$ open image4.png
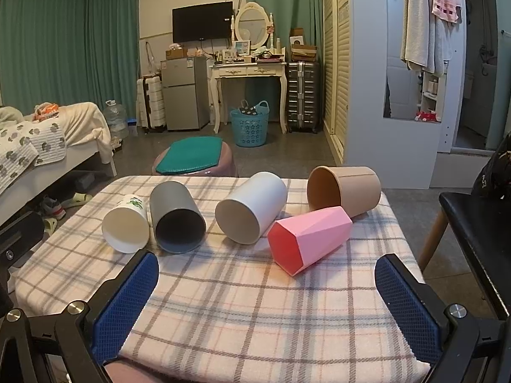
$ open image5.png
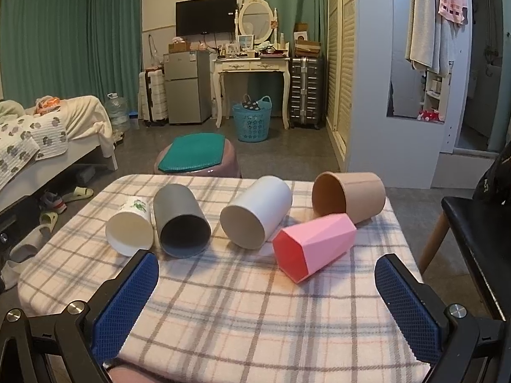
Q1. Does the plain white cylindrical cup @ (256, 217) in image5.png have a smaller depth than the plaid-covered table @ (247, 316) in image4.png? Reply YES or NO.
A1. NO

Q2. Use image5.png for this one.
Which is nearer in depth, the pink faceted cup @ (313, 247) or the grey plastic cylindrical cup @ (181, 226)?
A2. the pink faceted cup

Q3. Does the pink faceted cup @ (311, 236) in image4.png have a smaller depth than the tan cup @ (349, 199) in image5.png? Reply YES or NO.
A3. YES

